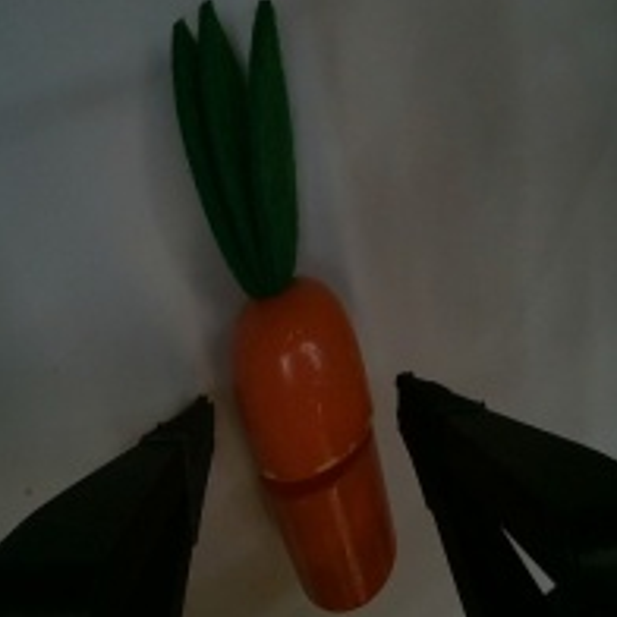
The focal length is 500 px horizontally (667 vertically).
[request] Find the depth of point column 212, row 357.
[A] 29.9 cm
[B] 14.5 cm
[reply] [B]
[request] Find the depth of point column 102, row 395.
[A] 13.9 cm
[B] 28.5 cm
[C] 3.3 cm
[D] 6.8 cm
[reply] [A]
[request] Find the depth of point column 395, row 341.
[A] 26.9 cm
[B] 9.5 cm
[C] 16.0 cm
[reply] [C]
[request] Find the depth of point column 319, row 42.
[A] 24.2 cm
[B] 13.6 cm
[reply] [B]
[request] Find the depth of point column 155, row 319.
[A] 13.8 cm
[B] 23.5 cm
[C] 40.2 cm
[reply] [A]
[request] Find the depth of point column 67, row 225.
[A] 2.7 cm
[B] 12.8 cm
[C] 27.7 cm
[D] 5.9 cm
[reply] [B]
